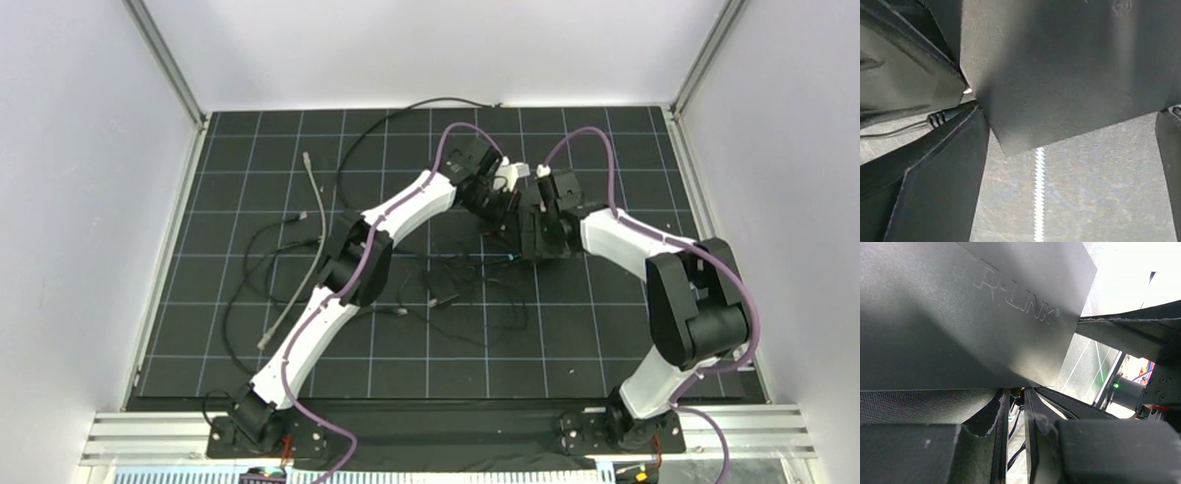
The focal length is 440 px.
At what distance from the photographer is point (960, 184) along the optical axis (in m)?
0.12

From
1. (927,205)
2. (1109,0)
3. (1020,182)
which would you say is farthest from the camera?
(1020,182)

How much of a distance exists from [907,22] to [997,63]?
0.03 metres

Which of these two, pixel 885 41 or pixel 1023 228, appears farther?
pixel 1023 228

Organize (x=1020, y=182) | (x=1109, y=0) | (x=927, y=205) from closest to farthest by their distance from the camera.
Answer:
(x=927, y=205)
(x=1109, y=0)
(x=1020, y=182)

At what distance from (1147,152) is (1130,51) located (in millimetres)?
58

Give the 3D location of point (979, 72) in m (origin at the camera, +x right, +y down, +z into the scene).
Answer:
(-0.012, -0.015, 0.138)

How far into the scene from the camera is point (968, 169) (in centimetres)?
12.8

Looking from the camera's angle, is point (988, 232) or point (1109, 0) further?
point (988, 232)

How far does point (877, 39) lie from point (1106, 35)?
0.06 m

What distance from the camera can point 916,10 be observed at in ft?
0.45

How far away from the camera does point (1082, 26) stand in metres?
0.12

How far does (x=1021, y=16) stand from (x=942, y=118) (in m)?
0.05

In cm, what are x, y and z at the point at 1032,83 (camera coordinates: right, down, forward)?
(0.4, -1.2, 13.7)

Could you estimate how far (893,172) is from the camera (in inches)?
3.58

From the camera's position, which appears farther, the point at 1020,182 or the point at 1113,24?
the point at 1020,182

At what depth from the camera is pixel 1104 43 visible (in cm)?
12.7

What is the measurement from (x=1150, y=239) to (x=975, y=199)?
93 mm

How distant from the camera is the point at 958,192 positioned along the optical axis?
4.70 inches

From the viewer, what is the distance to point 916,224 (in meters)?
0.09

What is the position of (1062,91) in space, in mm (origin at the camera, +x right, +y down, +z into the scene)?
(13, -9, 137)

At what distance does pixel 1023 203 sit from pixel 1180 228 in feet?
0.27

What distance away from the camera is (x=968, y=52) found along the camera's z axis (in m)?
0.14
